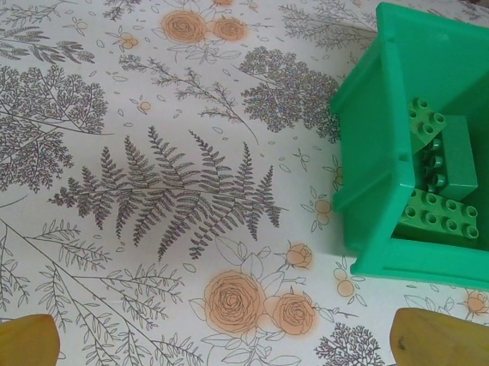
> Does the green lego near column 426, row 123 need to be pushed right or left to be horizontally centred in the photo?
Left.
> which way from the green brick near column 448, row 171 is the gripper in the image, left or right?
Left.
